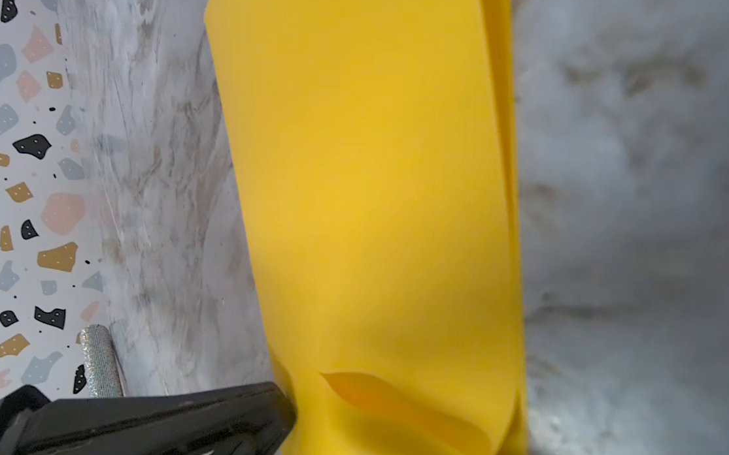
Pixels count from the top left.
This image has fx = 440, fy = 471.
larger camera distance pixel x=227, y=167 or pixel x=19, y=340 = pixel x=19, y=340
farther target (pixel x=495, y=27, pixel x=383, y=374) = pixel x=383, y=374
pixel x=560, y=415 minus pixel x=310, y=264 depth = -5.0 centimetres
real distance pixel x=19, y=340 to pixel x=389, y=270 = 72.3 centimetres
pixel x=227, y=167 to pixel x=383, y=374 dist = 10.0 centimetres
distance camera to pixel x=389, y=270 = 9.3 centimetres
